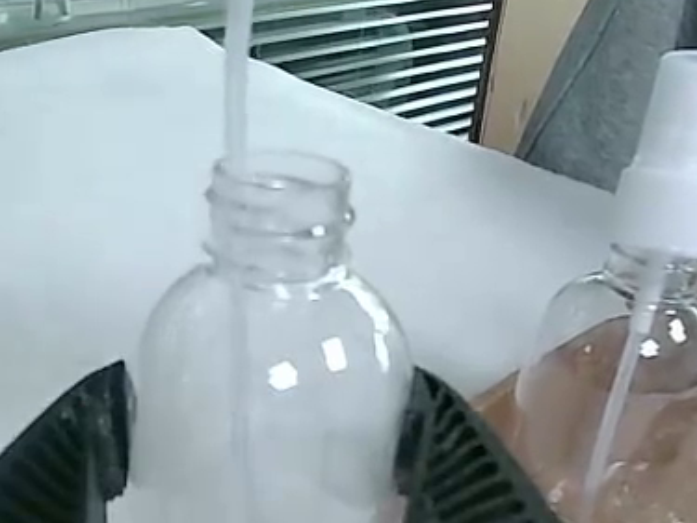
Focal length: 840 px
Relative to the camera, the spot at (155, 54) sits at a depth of 68.5 centimetres.
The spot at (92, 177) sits 45.5 centimetres from the camera.
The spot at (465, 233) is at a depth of 45.5 centimetres.
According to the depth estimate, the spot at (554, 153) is 52.5 centimetres from the camera.
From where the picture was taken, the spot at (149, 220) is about 41.6 centimetres away.
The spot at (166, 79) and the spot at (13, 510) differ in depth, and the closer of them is the spot at (13, 510).
